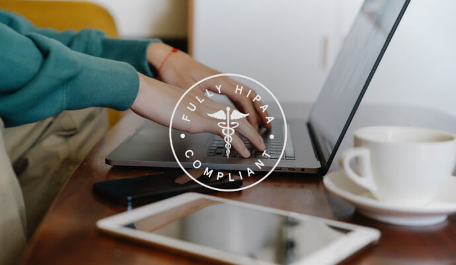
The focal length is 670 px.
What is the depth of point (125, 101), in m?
0.697
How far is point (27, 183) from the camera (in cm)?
89.0
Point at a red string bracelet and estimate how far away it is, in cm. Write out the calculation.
Pixel: (164, 61)
Endpoints: (156, 79), (174, 48)
Apparent size = √((174 − 156)² + (79 − 48)²) = 36 px
True size ≈ 5.2 cm
Depth = focal length × true size / apparent size = 670 × 5.2 / 36 = 96.8 cm
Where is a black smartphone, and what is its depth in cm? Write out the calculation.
Pixel: (158, 187)
Endpoints: (94, 191), (242, 181)
Apparent size = √((242 − 94)² + (191 − 181)²) = 148 px
True size ≈ 13.4 cm
Depth = focal length × true size / apparent size = 670 × 13.4 / 148 = 60.7 cm
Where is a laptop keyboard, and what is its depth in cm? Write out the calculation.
Pixel: (254, 153)
Endpoints: (207, 150), (283, 143)
Apparent size = √((283 − 207)² + (150 − 143)²) = 76 px
True size ≈ 8.5 cm
Depth = focal length × true size / apparent size = 670 × 8.5 / 76 = 74.9 cm
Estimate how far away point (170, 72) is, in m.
0.952
